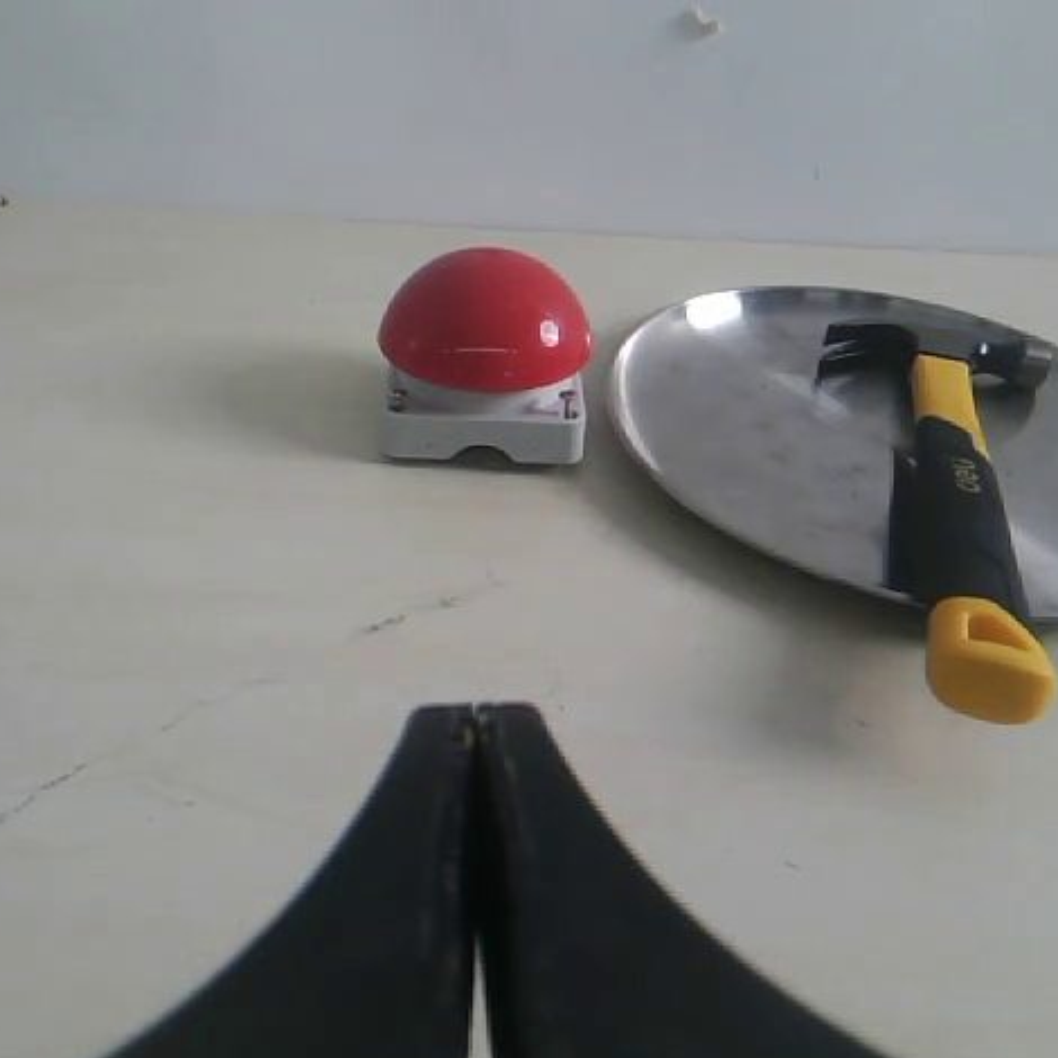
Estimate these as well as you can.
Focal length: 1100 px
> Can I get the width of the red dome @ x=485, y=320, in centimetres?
8.4 cm
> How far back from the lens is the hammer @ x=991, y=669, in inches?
12.3 in
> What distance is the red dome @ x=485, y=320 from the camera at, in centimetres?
43.8 cm
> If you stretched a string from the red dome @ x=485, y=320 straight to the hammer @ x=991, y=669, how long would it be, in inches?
8.7 in
